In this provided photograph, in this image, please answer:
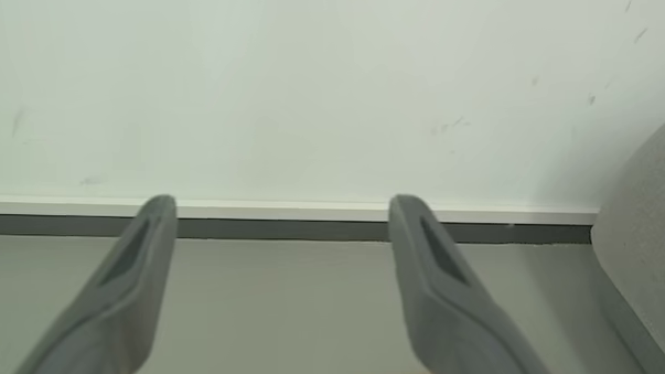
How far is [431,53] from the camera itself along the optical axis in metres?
0.679

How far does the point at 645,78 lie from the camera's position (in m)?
0.741

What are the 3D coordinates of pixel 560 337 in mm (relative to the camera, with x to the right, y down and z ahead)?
(304, 200, 730)

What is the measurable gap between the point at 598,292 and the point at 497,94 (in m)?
0.292

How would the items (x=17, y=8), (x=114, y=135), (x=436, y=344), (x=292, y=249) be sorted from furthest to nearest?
1. (x=292, y=249)
2. (x=114, y=135)
3. (x=17, y=8)
4. (x=436, y=344)

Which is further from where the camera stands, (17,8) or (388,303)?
(388,303)

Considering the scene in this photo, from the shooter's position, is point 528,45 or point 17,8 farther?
point 528,45

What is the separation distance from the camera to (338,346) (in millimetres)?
672

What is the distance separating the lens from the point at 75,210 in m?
0.715

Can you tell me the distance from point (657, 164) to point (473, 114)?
0.722 ft

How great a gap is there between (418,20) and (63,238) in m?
0.574

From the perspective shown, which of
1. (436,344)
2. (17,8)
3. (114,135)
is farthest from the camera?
(114,135)

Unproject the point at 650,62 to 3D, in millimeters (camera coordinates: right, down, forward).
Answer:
(415, -163, 728)

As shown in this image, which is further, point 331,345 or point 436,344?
point 331,345

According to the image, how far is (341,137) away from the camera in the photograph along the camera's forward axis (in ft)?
2.381

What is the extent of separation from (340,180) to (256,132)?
0.142 metres

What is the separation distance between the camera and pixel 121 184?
717 mm

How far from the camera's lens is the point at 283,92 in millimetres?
678

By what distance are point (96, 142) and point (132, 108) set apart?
0.073 m

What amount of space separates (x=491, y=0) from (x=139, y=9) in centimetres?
41.5

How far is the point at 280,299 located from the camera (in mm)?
719

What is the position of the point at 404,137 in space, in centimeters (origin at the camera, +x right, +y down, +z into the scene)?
(9.8, -6.8, 74.0)

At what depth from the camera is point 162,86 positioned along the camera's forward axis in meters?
0.649
